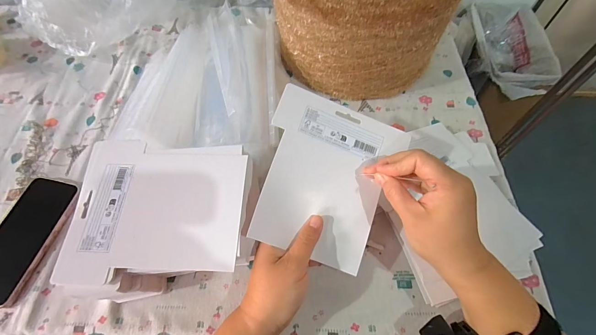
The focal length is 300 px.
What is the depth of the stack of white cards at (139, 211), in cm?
34.7
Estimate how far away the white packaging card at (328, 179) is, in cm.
33.3
